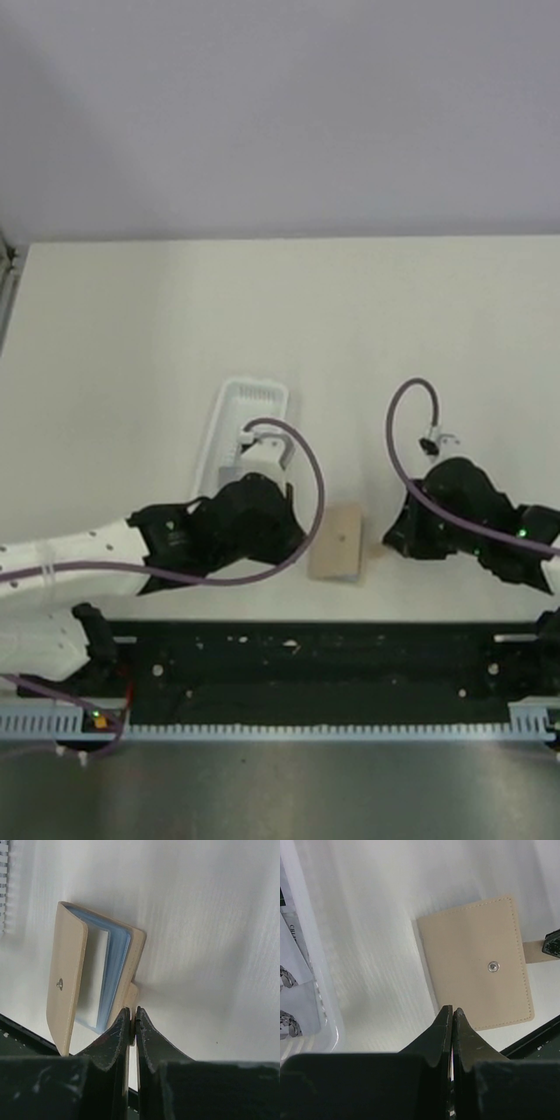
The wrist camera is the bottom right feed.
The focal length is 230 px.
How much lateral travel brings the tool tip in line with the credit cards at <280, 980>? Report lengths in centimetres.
Left 12 cm.
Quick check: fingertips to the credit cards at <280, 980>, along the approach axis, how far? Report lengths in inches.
1 in.
